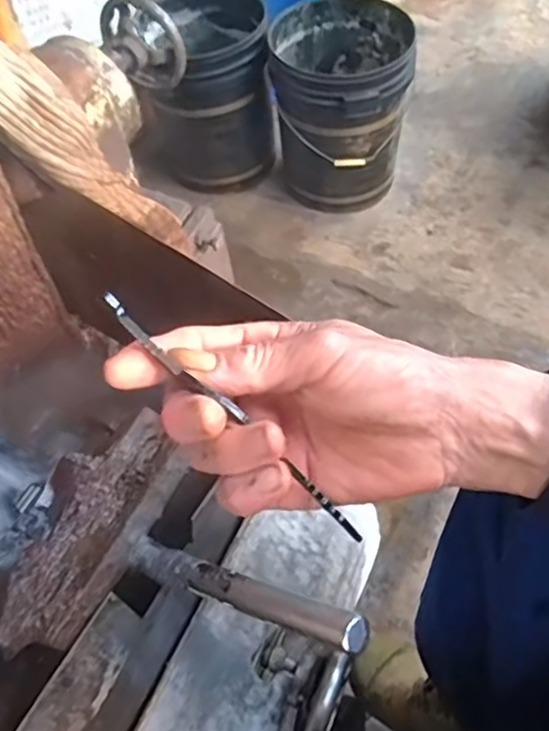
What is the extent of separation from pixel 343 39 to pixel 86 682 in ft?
5.90

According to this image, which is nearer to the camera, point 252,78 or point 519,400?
point 519,400

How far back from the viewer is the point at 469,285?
1.67m

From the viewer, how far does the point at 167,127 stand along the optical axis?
5.722 ft

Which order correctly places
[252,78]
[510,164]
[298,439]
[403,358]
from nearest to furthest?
[403,358], [298,439], [252,78], [510,164]

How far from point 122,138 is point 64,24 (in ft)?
4.08

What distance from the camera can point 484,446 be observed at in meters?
0.28

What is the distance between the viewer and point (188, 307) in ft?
1.81

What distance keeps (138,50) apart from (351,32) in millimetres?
1181

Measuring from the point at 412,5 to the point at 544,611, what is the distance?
8.928ft

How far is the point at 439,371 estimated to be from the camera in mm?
270

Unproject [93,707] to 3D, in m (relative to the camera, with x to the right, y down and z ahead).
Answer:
(-0.113, 0.213, 0.397)

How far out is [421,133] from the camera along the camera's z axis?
211.3 cm

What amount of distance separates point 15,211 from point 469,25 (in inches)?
93.92

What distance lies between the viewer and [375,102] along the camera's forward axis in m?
1.51

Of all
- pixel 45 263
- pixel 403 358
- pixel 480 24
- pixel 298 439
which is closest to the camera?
pixel 403 358

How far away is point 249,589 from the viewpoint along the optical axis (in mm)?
356

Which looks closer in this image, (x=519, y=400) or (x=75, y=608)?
(x=519, y=400)

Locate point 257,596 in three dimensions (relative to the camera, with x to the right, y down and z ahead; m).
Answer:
(-0.009, 0.126, 0.348)

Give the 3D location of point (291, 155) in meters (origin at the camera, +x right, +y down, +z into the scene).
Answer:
(0.046, -0.572, 1.744)

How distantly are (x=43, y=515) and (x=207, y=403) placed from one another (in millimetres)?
229

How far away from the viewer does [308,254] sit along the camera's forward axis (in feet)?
5.70

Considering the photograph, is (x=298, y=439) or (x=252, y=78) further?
(x=252, y=78)
